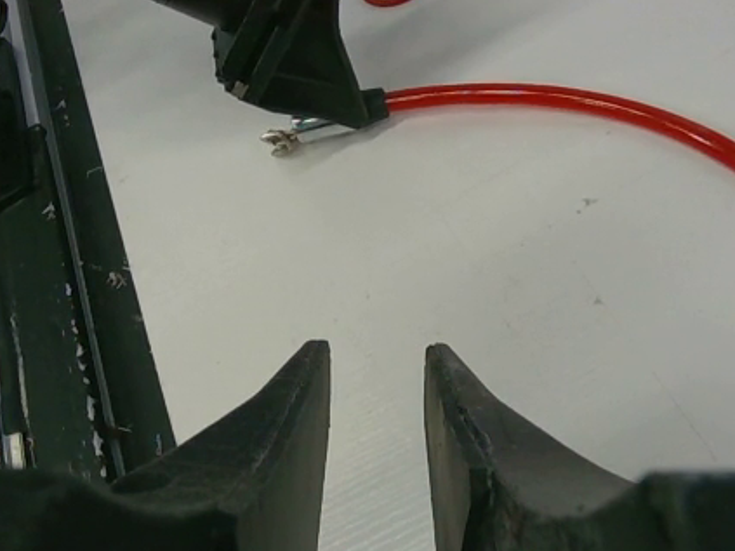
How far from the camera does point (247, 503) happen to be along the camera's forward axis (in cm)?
6.4

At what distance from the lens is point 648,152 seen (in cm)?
37.9

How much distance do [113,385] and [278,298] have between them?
116 millimetres

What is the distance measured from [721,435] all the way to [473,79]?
259 millimetres

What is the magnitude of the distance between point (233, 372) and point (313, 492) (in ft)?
0.927

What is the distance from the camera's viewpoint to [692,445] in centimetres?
30.3

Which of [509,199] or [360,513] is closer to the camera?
[360,513]

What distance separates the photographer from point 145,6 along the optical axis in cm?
58.5

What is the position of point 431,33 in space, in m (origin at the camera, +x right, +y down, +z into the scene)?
(0.045, -0.168, 0.471)

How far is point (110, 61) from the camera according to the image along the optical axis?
56.2cm

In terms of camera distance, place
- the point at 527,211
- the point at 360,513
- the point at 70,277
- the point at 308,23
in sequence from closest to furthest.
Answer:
the point at 360,513
the point at 308,23
the point at 527,211
the point at 70,277

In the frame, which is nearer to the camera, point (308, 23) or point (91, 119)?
point (308, 23)

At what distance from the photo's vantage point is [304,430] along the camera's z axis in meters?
0.102

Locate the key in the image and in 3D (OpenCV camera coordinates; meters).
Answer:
(284, 138), at (-0.055, -0.091, 0.451)

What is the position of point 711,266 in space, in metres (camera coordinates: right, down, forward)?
(0.174, -0.004, 0.338)

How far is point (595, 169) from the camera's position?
0.384m

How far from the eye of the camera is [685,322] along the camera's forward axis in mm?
329

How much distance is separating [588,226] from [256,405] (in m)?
0.301
